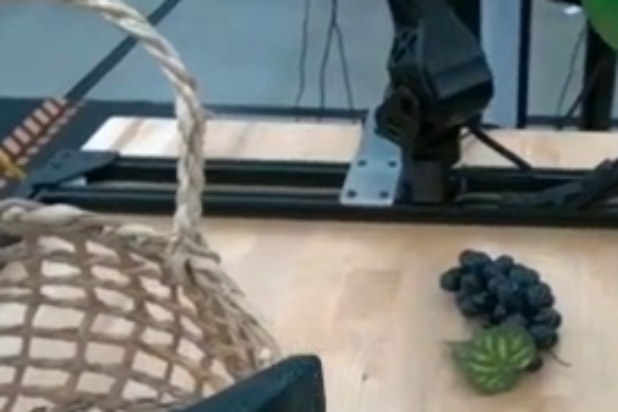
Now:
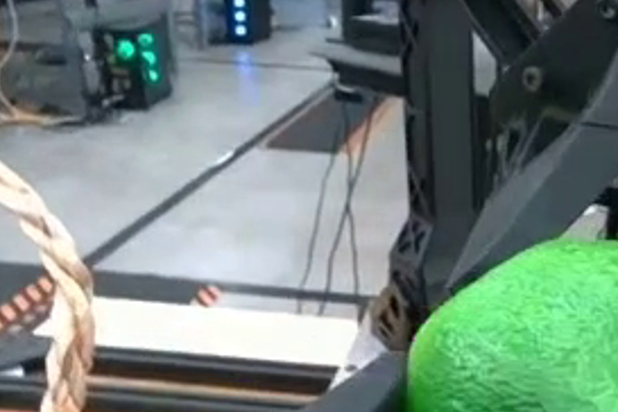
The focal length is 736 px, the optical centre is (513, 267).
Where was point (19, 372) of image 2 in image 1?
[82, 182]
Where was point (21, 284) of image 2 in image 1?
[26, 111]
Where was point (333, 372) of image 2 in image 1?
[347, 167]
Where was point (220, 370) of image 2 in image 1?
[251, 170]
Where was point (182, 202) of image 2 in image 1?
[160, 24]
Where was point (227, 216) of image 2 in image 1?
[208, 36]
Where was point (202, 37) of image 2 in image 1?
out of view
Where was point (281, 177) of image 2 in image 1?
out of view
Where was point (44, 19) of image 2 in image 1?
out of view
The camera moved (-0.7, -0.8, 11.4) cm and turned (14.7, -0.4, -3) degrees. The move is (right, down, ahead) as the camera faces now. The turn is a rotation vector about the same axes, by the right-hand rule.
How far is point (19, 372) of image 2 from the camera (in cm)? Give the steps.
Match in image 1: (82, 182)
Lens distortion: too large to triangulate
Depth by eye ≈ 58.4 cm
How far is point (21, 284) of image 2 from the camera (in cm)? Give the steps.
Match in image 1: (26, 111)
Lens distortion: too large to triangulate
Depth by eye ≈ 244.1 cm
